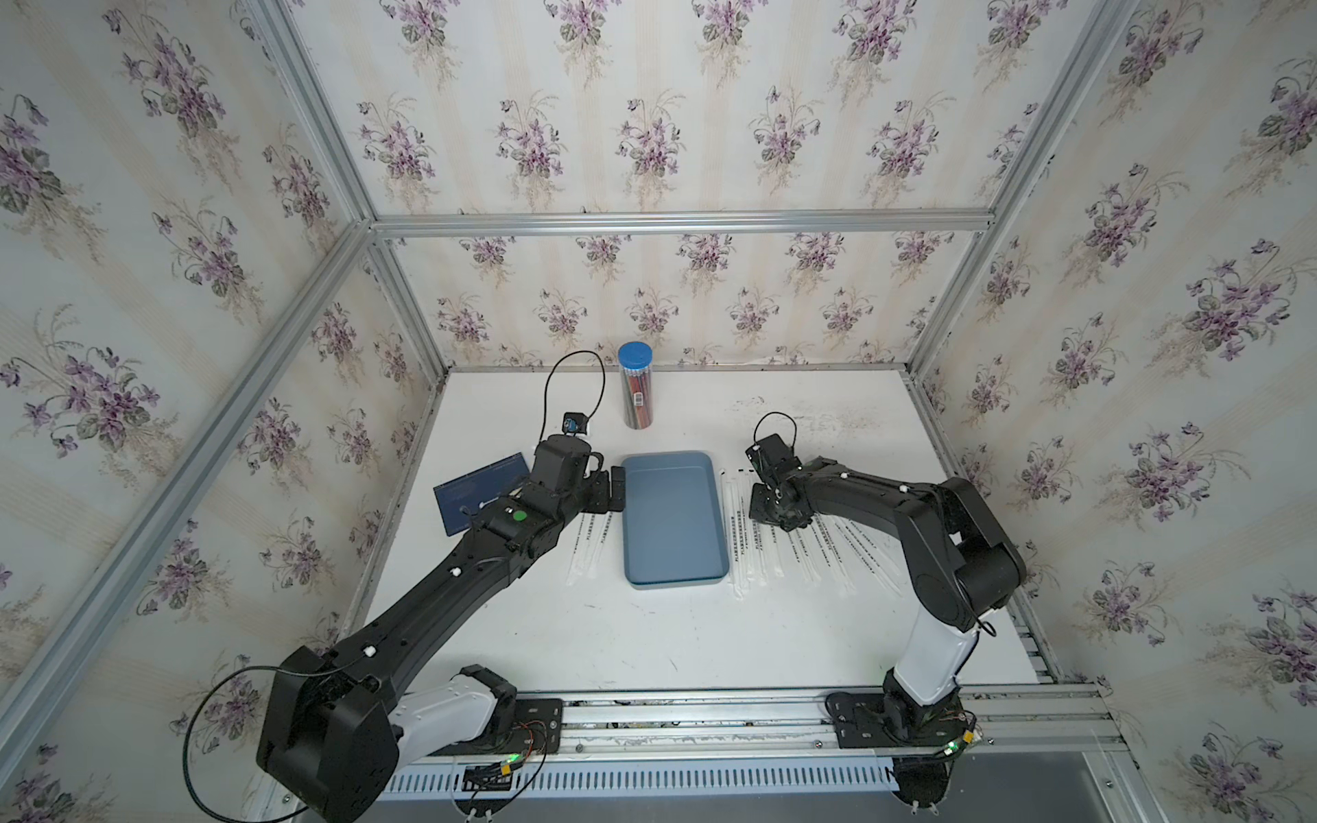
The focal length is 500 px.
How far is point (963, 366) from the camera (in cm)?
111.1
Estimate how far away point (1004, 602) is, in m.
0.52
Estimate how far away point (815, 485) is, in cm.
67.5
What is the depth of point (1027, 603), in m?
0.92
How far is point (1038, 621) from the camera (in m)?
0.90
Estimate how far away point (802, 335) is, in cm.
122.0
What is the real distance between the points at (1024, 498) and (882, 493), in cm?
57.2
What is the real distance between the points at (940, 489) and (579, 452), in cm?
40.8
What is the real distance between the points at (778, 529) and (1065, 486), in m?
0.49
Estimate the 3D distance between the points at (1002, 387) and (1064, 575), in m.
0.36
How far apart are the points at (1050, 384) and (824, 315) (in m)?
0.46
